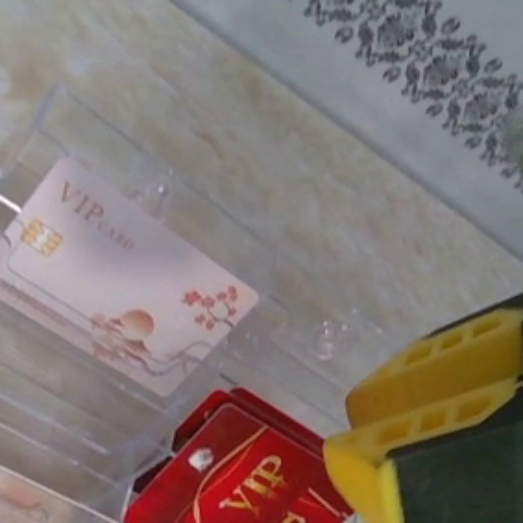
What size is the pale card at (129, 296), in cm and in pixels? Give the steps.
Physical size ≈ 8.4 cm
Opposite edges: (17, 216), (208, 353)
Size in the image = √((208 − 17)² + (353 − 216)²) = 235 px
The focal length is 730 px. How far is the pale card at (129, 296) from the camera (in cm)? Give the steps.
Depth = focal length × physical size / size in the image = 730 × 8.4 / 235 = 26.1 cm
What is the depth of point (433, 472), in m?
0.185
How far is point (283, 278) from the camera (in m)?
0.446
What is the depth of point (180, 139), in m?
0.439
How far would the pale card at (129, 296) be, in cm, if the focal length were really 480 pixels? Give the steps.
Depth = focal length × physical size / size in the image = 480 × 8.4 / 235 = 17.2 cm
